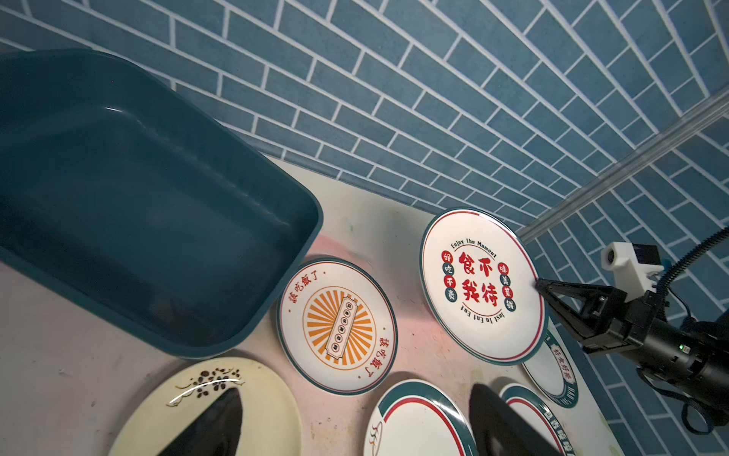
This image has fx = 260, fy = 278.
Prompt: Depth of the cream plate near column 188, row 406 from the viewer?
Response: 0.237 m

Prompt: Of the spot at pixel column 491, row 192 and the dark teal plastic bin near column 138, row 198, which lies nearer to the camera?
Response: The dark teal plastic bin near column 138, row 198

Prompt: i need the depth for the spot at pixel column 92, row 287
Response: 0.250 m

